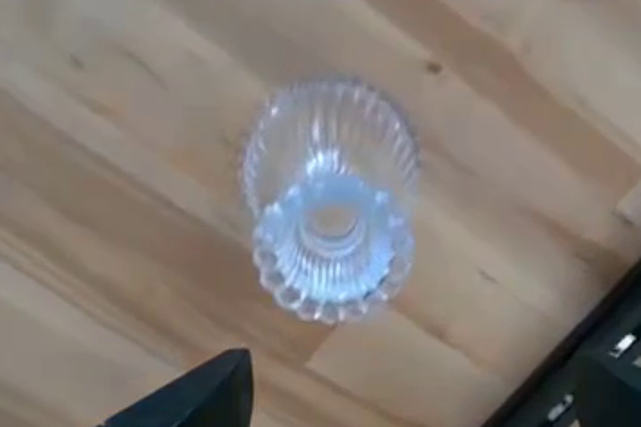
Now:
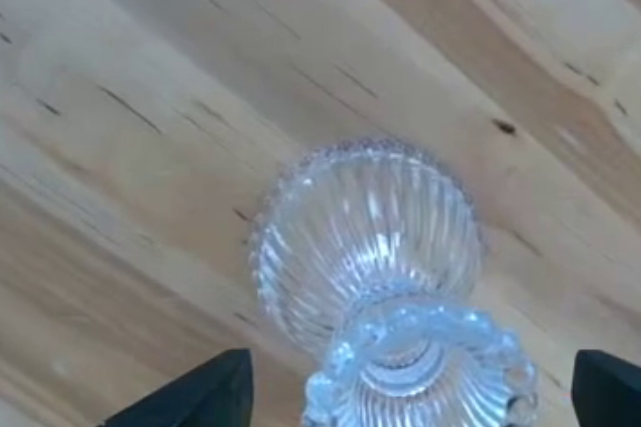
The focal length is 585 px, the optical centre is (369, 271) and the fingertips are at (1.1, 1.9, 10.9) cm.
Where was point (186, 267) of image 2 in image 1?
[186, 185]
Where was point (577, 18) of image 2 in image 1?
out of view
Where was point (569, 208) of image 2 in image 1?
[488, 130]
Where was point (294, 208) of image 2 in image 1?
[266, 132]
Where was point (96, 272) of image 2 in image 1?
[118, 191]
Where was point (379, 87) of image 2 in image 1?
[331, 37]
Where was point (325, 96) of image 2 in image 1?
[289, 45]
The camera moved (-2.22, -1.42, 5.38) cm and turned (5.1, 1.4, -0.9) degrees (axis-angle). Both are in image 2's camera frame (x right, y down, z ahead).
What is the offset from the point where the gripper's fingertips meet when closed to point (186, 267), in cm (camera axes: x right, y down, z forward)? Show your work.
Match in image 1: (186, 185)
Lens distortion: small
Corrected for the turn = (186, 185) rotated by (-5.1, -1.4, 0.9) degrees = (173, 234)
Parallax in y = 234 - 267 = -33 px
Pixels from centre = 234 - 271 = -37 px
Depth = (focal length × move down - pixels from centre × move ahead) / parallax = (585 × (-1.42) - (-37) × 5.38) / (-33) = (-830.7 - (-199.06)) / (-33) = -631.64 / (-33) = 19.1 cm
Right of the camera = (x - centre x) × depth / focal length = (186 - 369) × 19.1 / 585 = -6.0 cm
Down from the camera = (y - centre y) × depth / focal length = (267 - 271) × 19.1 / 585 = -0.1 cm
Offset = (right, down, depth) - fingertips = (-6.0, -0.1, 19.1) - (1.1, 1.9, 10.9) = (-7.1, -2.0, 8.2) cm
Would closing now pinch that exact spot? no
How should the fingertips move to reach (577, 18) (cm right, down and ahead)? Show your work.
Match in image 1: out of view, so can't triangulate
Depth by eye ≈ 17.4 cm
Right of the camera = (x - centre x) × depth / focal length = (577 - 369) × 17.4 / 585 = 6.2 cm
Down from the camera = (y - centre y) × depth / focal length = (18 - 271) × 17.4 / 585 = -7.5 cm
Offset = (right, down, depth) - fingertips = (6.2, -7.5, 17.4) - (1.1, 1.9, 10.9) = (5.1, -9.4, 6.5) cm
Would closing now pinch that exact spot? no
